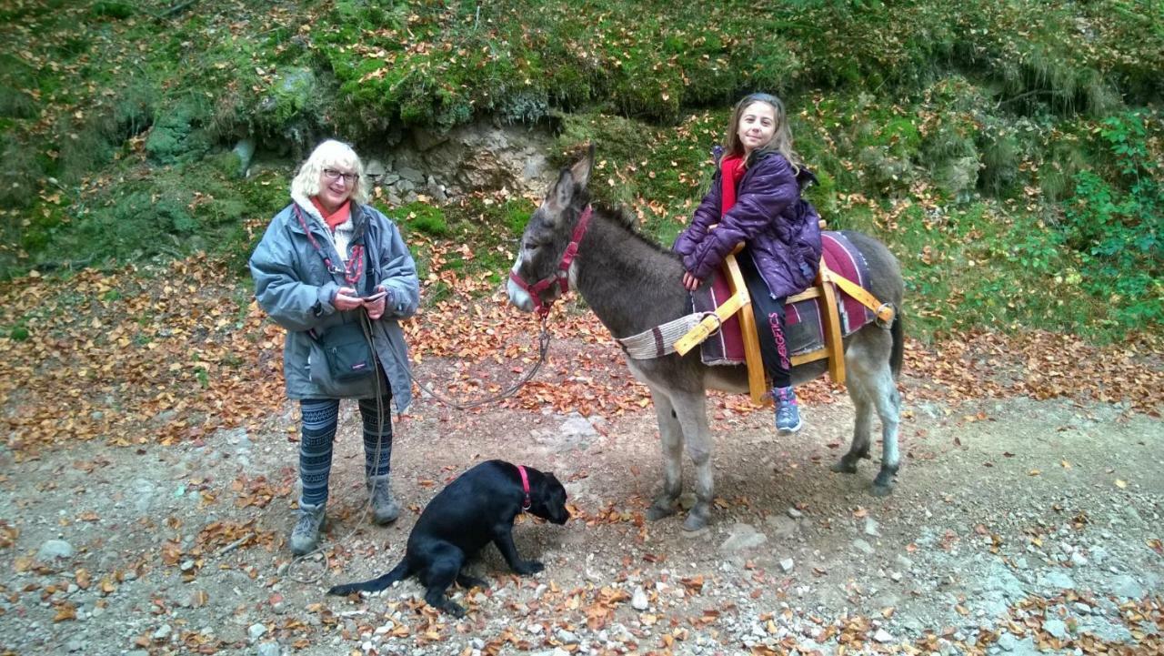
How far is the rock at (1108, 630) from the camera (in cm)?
381.6
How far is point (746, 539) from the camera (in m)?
4.594
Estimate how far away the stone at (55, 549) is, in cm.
459.4
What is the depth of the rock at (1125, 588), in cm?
414.5
